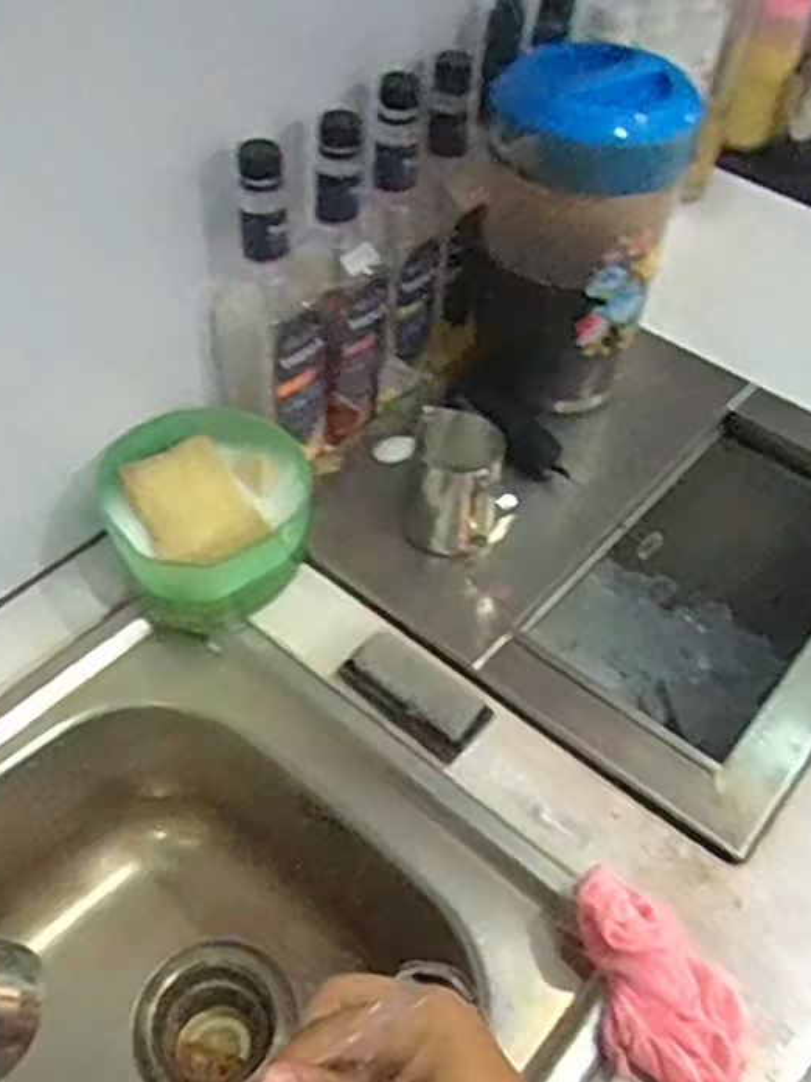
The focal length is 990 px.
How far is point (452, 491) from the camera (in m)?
0.72
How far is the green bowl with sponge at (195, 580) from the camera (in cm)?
74.1
